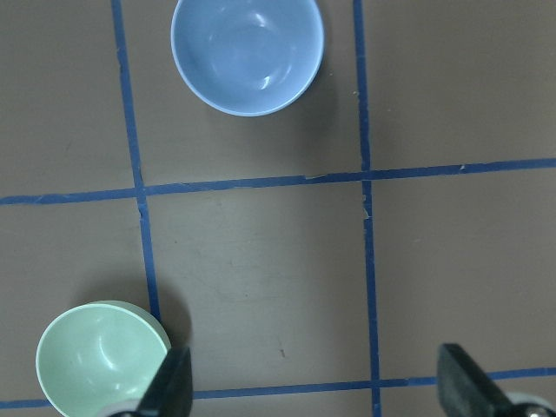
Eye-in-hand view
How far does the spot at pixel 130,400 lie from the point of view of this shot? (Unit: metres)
Approximately 0.43m
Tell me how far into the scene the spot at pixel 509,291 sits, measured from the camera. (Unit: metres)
Approximately 0.44m
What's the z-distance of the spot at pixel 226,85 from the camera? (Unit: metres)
Approximately 0.40m
